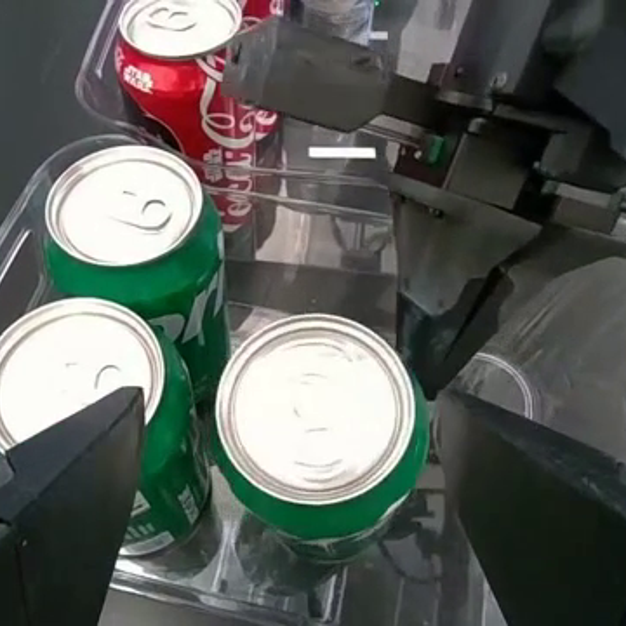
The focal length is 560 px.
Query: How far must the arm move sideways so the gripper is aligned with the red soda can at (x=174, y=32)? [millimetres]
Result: left by 39
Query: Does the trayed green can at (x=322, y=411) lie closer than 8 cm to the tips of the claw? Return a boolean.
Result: true
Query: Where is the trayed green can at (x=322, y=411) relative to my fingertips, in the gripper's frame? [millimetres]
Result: right by 12, then down by 21, then forward by 41
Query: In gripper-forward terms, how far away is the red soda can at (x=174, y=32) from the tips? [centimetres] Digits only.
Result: 17.4
